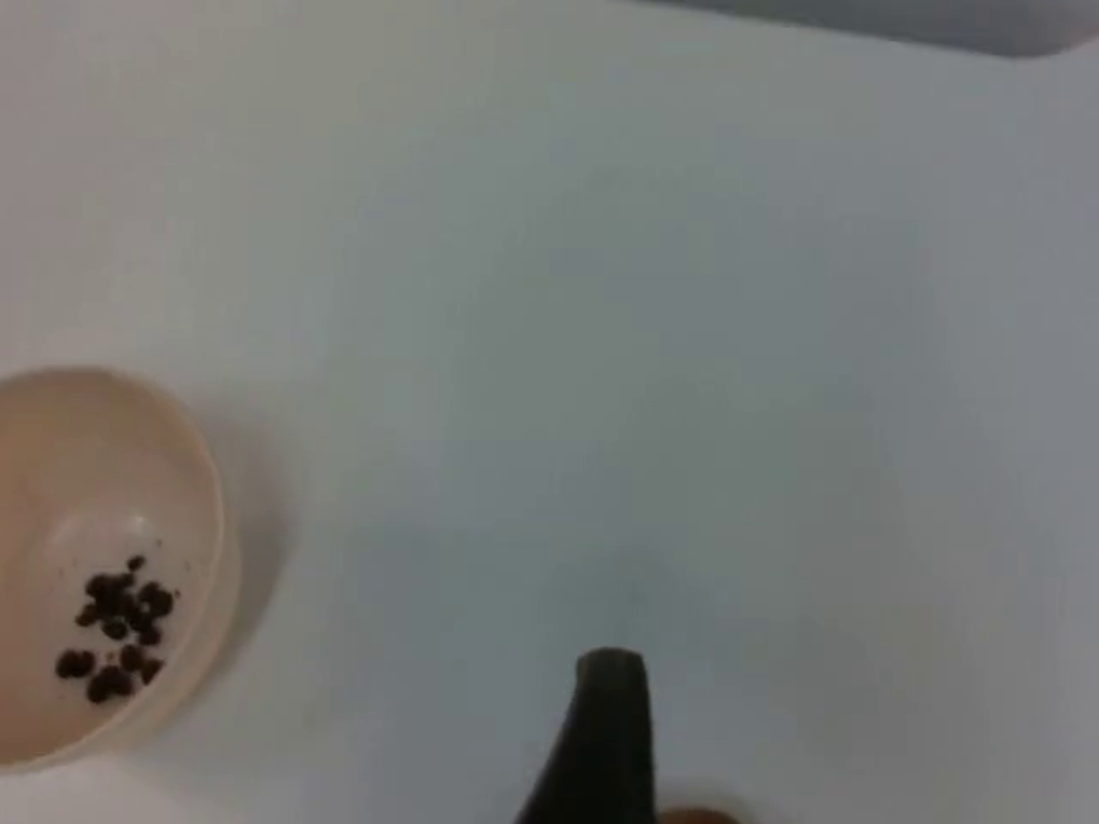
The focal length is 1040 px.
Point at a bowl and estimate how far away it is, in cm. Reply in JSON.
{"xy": [86, 498], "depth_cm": 43.6}
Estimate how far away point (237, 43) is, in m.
0.557
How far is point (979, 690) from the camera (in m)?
0.377
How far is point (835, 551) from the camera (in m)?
0.404
